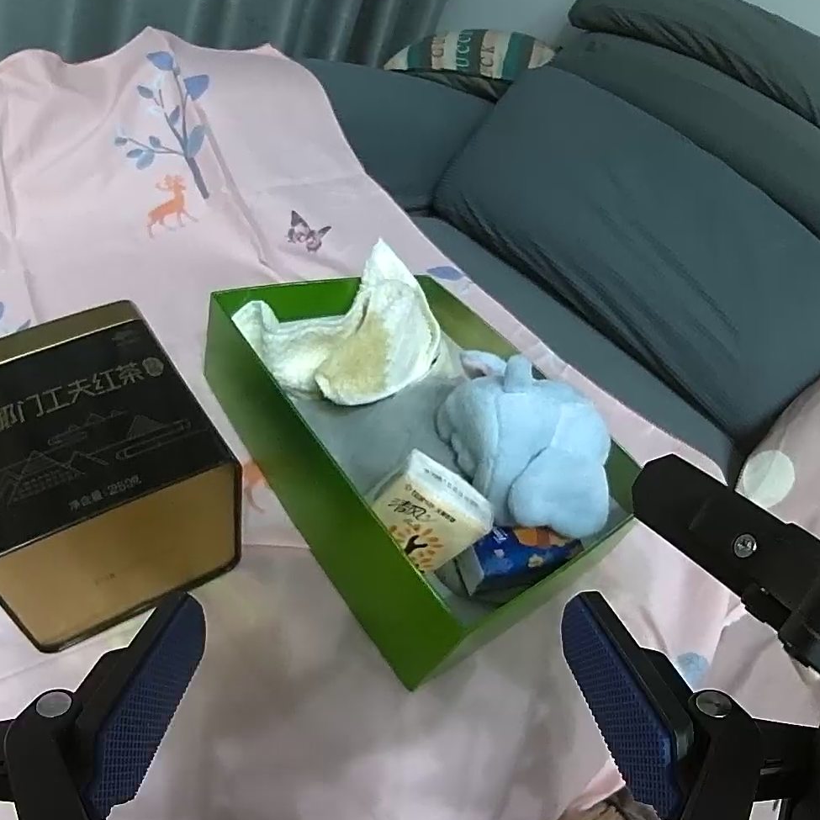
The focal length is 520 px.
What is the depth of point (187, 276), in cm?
45.1
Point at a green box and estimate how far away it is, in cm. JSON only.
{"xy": [307, 462], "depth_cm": 26.2}
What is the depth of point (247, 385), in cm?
30.2
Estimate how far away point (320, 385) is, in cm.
32.4
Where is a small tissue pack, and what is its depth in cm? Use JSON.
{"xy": [433, 516], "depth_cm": 23.7}
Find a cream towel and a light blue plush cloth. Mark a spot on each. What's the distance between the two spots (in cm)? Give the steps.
Cream towel: pixel (357, 344), depth ≈ 33.1 cm
Light blue plush cloth: pixel (534, 445), depth ≈ 26.0 cm
Offset in the image plane ≈ 11.6 cm
Depth offset = 33.1 - 26.0 = 7.1 cm
Distance = √(offset in the image plane² + depth offset²) = √(11.6² + 7.1²) = 13.6 cm
